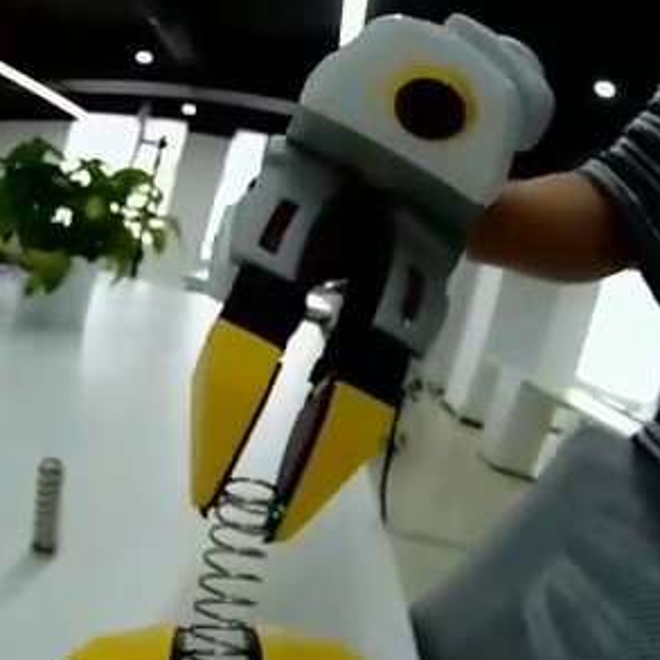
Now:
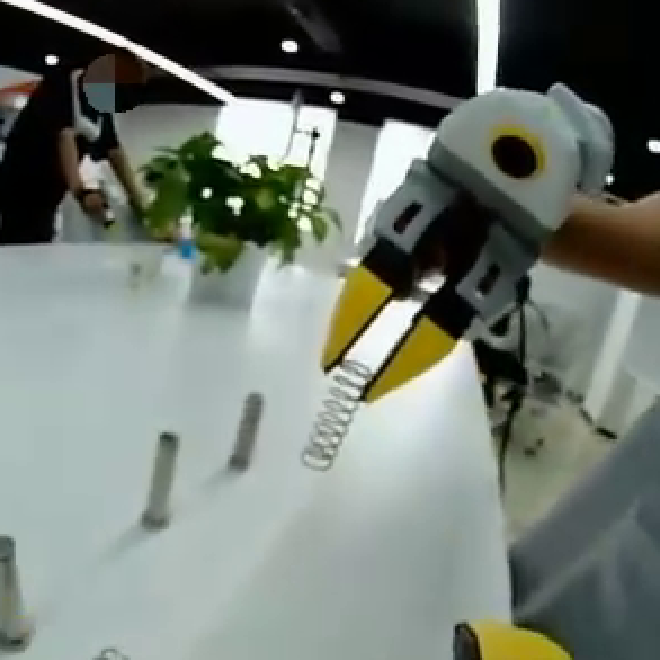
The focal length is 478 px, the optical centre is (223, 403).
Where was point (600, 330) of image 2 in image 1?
[461, 316]
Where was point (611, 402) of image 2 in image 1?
[474, 392]
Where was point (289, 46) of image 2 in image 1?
[144, 57]
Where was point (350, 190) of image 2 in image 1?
[198, 203]
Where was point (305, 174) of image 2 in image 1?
[141, 179]
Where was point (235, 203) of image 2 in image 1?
[64, 214]
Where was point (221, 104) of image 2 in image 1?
[72, 119]
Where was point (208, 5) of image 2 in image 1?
[68, 15]
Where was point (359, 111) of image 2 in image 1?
[210, 123]
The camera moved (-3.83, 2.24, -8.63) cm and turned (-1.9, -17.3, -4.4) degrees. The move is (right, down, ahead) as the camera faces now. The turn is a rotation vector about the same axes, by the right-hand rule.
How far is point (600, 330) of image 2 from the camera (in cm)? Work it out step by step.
In image 1: (461, 316)
Lens distortion: too large to triangulate
Depth by eye ≈ 358.2 cm
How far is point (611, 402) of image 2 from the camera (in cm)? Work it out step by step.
In image 1: (474, 392)
Lens distortion: too large to triangulate
Depth by eye ≈ 342.4 cm
